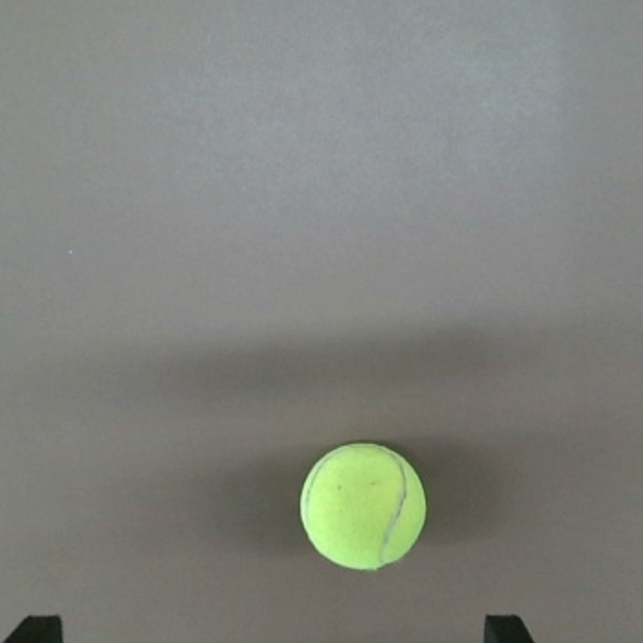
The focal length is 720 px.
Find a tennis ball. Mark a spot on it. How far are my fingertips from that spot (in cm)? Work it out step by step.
Where the fingertips would meet: at (276, 628), depth ≈ 16.4 cm
Tennis ball: at (362, 507), depth ≈ 35.6 cm
Ahead = object depth - fingertip depth = 35.6 - 16.4 = 19.2 cm
Right of the fingertips ≈ 3.1 cm
Down from the fingertips ≈ 1.2 cm
Distance = √(ahead² + right² + down²) = √(19.2² + 3.1² + 1.2²) = 19.5 cm
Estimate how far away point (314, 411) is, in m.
0.403
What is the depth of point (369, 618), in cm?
42.5
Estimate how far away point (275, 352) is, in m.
0.398
